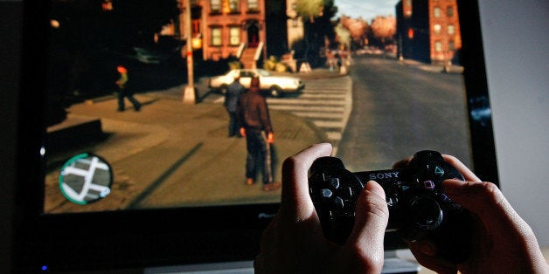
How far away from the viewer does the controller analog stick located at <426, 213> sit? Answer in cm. 33.0 centimeters
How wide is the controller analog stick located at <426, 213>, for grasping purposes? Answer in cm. 2.6 centimeters
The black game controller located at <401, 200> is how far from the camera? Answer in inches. 13.4 inches
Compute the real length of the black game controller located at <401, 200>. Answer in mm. 140 millimeters
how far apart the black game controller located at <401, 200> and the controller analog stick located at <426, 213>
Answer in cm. 2.2 centimeters
